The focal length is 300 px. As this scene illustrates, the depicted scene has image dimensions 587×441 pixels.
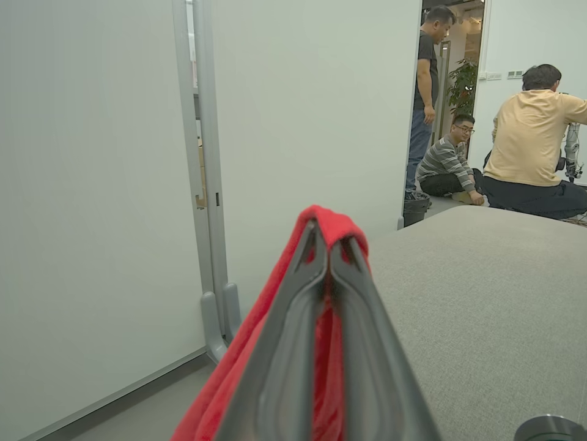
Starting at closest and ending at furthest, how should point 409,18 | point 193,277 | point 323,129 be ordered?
point 193,277, point 323,129, point 409,18

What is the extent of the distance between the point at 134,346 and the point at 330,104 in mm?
863

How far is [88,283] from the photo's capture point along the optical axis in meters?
0.631

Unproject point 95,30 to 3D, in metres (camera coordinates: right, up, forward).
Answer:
(-0.358, 0.344, 0.543)

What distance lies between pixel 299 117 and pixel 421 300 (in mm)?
620

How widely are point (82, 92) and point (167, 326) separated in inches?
21.21

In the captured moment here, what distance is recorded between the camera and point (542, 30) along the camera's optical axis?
2678mm

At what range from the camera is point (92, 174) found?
59.6 cm

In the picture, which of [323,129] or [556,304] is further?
[323,129]

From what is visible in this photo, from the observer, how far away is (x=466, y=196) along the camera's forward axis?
2543 millimetres

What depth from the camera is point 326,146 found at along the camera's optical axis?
99.2 cm

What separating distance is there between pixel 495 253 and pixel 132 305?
86.1 centimetres

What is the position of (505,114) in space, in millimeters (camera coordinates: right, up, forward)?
(1246, 621, 1631)

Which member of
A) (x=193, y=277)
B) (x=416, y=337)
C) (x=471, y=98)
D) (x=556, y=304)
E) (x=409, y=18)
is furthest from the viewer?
(x=471, y=98)

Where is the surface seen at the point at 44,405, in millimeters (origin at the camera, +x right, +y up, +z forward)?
(-500, -371, 620)

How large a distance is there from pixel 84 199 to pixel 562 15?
13.297ft

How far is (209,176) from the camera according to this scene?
753 mm

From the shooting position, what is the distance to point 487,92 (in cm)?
321.3

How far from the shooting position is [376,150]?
1.179 m

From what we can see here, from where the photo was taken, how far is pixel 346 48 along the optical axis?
0.955 m

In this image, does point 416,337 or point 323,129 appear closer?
point 416,337

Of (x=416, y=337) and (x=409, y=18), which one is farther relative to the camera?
(x=409, y=18)

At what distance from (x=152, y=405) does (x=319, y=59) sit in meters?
1.043
